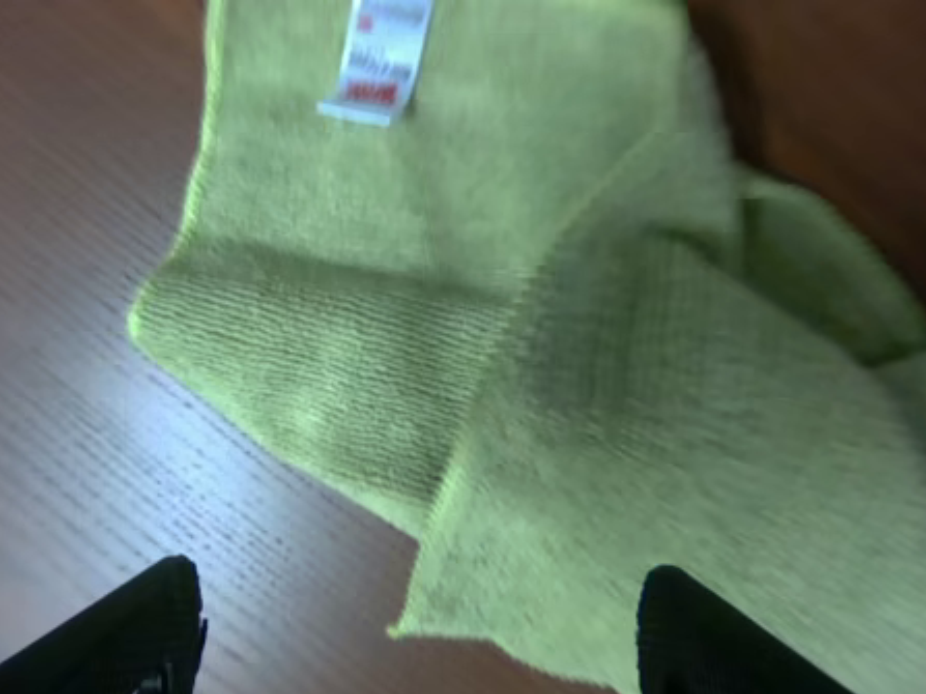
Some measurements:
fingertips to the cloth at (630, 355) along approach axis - 0.069 m
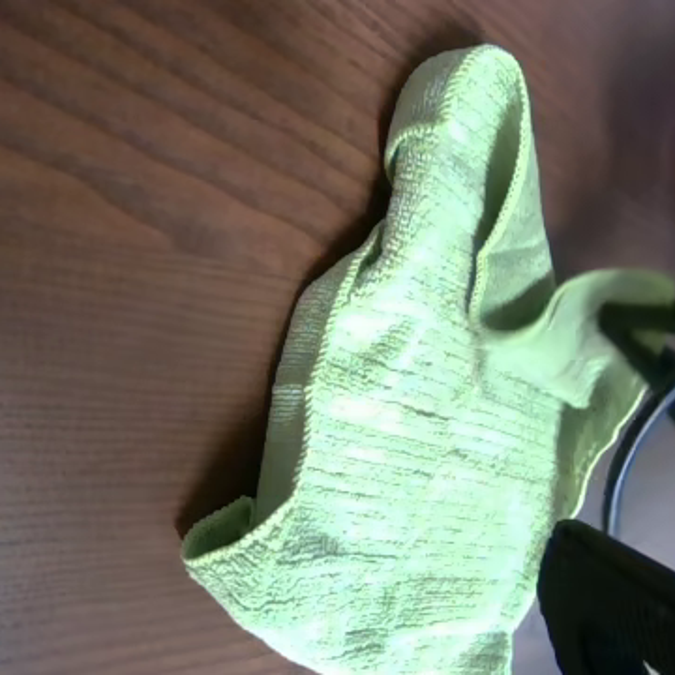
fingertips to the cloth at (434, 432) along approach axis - 0.169 m
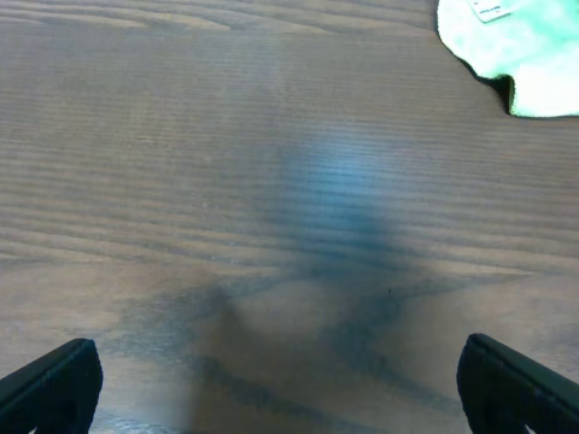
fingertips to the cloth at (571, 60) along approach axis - 0.219 m
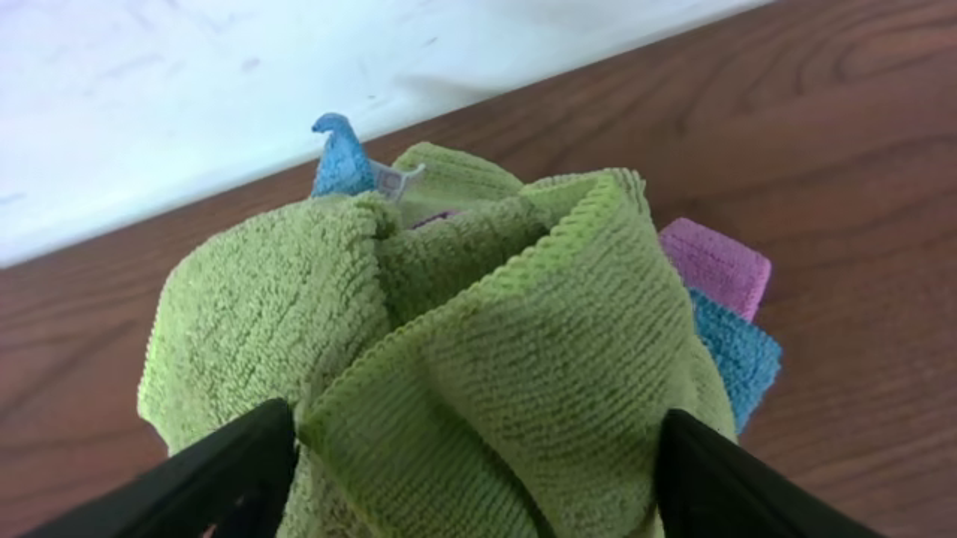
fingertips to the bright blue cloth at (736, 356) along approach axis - 0.038 m
